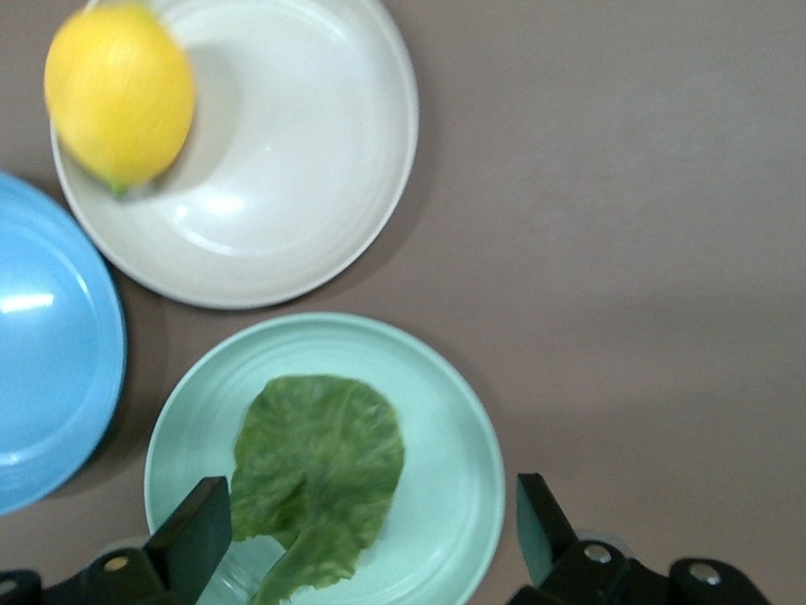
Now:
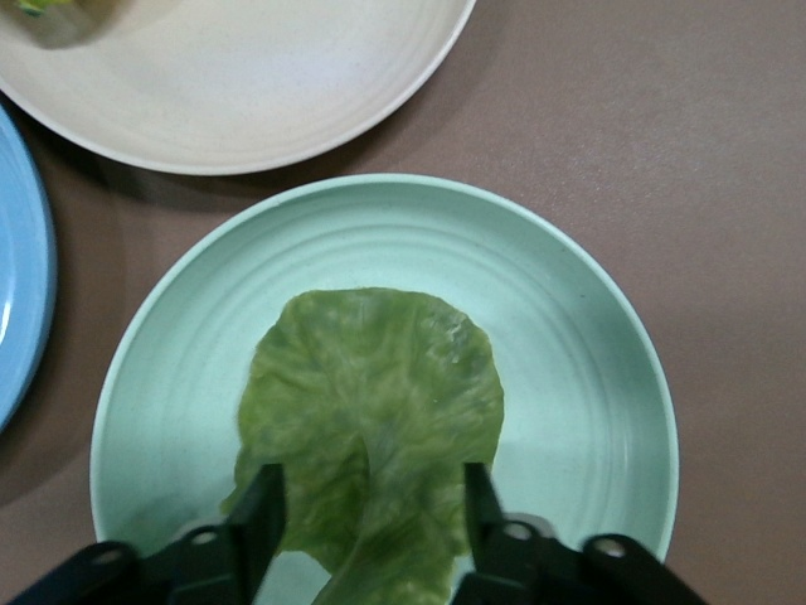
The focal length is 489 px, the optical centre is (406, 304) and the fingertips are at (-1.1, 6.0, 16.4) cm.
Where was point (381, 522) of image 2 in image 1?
[316, 524]
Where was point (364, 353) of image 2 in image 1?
[314, 419]
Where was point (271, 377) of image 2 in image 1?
[256, 428]
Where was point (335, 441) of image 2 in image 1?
[292, 473]
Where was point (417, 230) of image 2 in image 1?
[352, 343]
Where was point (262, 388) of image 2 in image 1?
[250, 434]
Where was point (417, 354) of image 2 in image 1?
[347, 422]
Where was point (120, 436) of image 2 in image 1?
[162, 459]
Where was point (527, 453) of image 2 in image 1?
[417, 489]
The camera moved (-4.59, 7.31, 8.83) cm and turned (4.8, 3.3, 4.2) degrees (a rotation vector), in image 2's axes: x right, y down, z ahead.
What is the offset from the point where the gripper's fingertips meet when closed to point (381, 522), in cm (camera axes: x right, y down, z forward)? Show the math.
In image 1: (316, 524)
Lens distortion: small
Corrected for the turn = (316, 524) rotated by (-4.8, -3.3, -4.2) degrees = (301, 586)
Disparity in x = 301 − 381 = -80 px
Pixels from centre = 301 − 406 = -105 px
Depth = (focal length × move right − pixels from centre × move ahead) ÷ disparity = (489 × (-4.59) − (-105) × 8.83) ÷ (-80) = (-2244.51 − (-927.15)) ÷ (-80) = -1317.36 ÷ (-80) = 16.5 cm
Right of the camera = (x − centre x) × depth ÷ focal length = (381 − 406) × 16.5 ÷ 489 = -0.8 cm
Down from the camera = (y − centre y) × depth ÷ focal length = (522 − 304) × 16.5 ÷ 489 = 7.4 cm
Offset = (right, down, depth) − fingertips = (-0.8, 7.4, 16.5) − (-1.1, 6.0, 16.4) = (0.3, 1.4, 0.1) cm
Is that point where the fingertips would close? maybe
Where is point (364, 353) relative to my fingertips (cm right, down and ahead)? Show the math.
In image 1: (314, 419)
Lens distortion: small
Corrected for the turn = (314, 419) rotated by (-4.8, -3.3, -4.2) degrees = (292, 473)
Disparity in y = 473 − 353 = 120 px
Pixels from centre = 473 − 304 = 169 px
Depth = (focal length × move down − pixels from centre × move ahead) ÷ disparity = (489 × 7.31 − 169 × 8.83) ÷ 120 = (3574.59 − 1492.27) ÷ 120 = 2082.32 ÷ 120 = 17.4 cm
Right of the camera = (x − centre x) × depth ÷ focal length = (364 − 406) × 17.4 ÷ 489 = -1.5 cm
Down from the camera = (y − centre y) × depth ÷ focal length = (353 − 304) × 17.4 ÷ 489 = 1.7 cm
Offset = (right, down, depth) − fingertips = (-1.5, 1.7, 17.4) − (-1.1, 6.0, 16.4) = (-0.4, -4.3, 1.0) cm
Is that point where the fingertips would close? no
